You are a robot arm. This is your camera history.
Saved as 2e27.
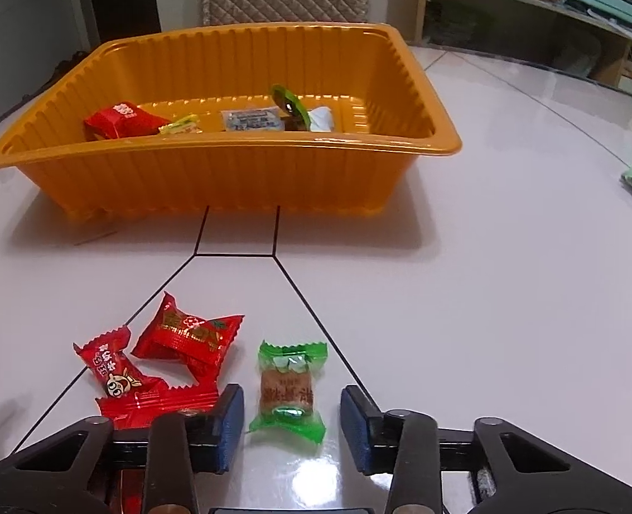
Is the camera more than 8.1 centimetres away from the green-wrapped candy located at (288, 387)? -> Yes
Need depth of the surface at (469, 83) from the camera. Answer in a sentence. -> Along the camera's viewing axis, the surface at (469, 83) is 41.7 centimetres out.
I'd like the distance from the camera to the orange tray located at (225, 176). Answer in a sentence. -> The distance between the lens and the orange tray located at (225, 176) is 22.5 centimetres.
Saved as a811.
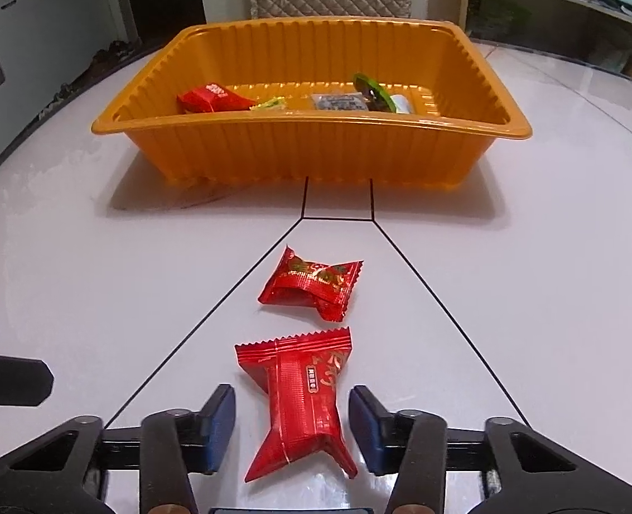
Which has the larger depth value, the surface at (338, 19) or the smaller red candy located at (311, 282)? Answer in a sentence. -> Given the surface at (338, 19) and the smaller red candy located at (311, 282), the farther one from the lens is the surface at (338, 19).
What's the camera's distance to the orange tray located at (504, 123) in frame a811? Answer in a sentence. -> The range from the camera to the orange tray located at (504, 123) in frame a811 is 23.5 centimetres.
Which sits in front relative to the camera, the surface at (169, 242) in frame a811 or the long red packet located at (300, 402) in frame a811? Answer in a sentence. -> Of the two, the surface at (169, 242) in frame a811 and the long red packet located at (300, 402) in frame a811, the one nearest the camera is the long red packet located at (300, 402) in frame a811.
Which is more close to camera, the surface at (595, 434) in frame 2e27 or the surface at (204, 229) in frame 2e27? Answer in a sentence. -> Of the surface at (595, 434) in frame 2e27 and the surface at (204, 229) in frame 2e27, nearest the camera position is the surface at (595, 434) in frame 2e27.
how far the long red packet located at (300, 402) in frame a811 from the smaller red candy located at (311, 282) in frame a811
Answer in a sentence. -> The Euclidean distance from the long red packet located at (300, 402) in frame a811 to the smaller red candy located at (311, 282) in frame a811 measures 8.0 centimetres.
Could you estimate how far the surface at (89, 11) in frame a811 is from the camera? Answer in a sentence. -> Measured from the camera, the surface at (89, 11) in frame a811 is 216.7 centimetres away.
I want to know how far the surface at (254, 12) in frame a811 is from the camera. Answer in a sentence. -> In camera coordinates, the surface at (254, 12) in frame a811 has a depth of 100.7 centimetres.
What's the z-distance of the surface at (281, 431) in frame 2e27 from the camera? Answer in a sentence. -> The surface at (281, 431) in frame 2e27 is at a depth of 16.3 centimetres.
